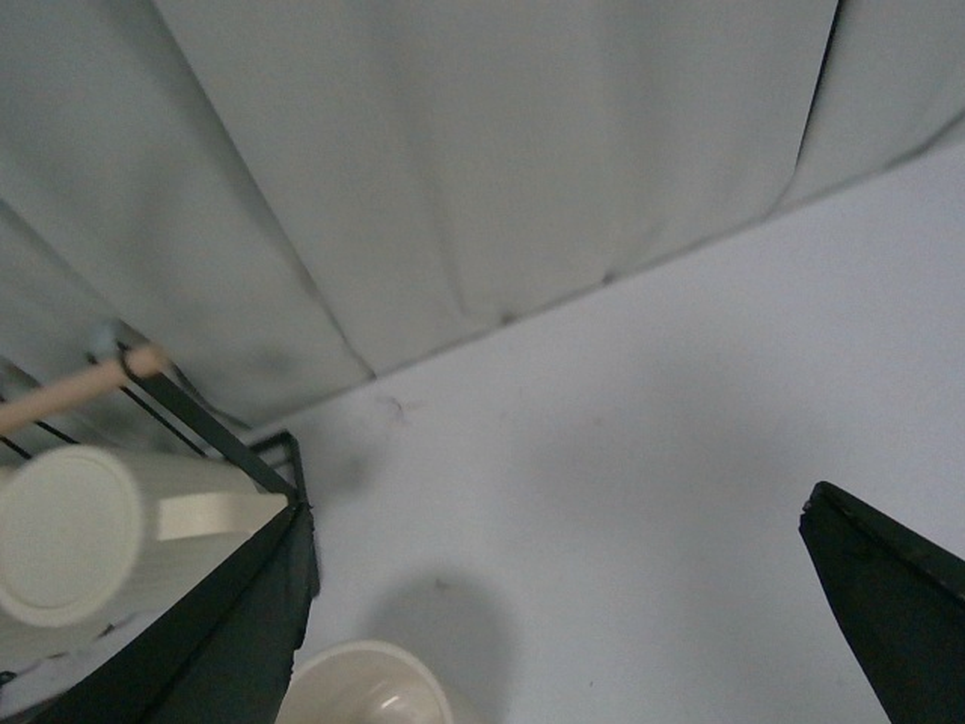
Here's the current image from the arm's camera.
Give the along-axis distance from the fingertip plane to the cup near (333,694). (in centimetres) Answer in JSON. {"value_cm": 10.3}
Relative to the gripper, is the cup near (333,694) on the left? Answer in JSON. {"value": true}
